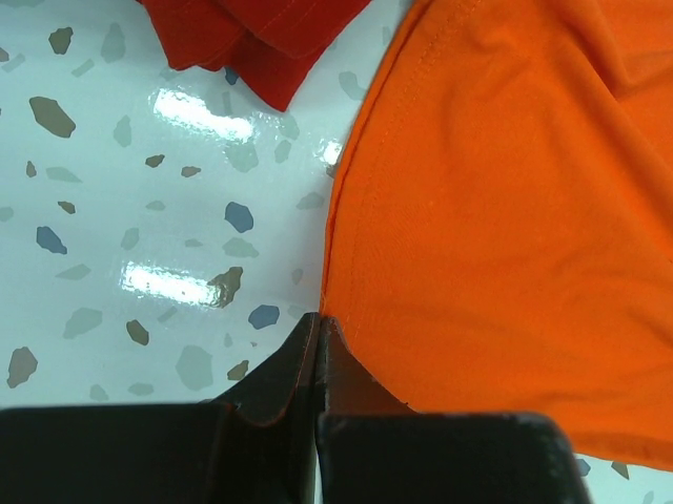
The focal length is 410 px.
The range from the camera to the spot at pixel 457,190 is 20.7 cm.
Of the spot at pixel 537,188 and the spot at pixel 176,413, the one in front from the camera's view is the spot at pixel 176,413.
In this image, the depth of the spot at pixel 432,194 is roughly 20.6 cm.
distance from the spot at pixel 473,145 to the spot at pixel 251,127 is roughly 10.9 cm
